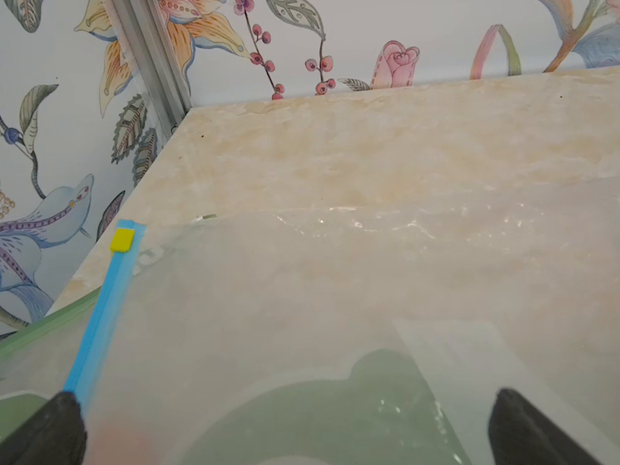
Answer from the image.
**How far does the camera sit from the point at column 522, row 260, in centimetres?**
25.7

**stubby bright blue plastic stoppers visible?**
Nope

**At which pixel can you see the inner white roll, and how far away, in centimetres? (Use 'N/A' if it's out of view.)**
N/A

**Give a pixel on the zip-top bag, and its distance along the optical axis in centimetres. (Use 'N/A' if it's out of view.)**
column 280, row 308, 26.3 cm

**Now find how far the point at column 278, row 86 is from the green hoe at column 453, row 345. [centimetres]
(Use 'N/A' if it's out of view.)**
N/A

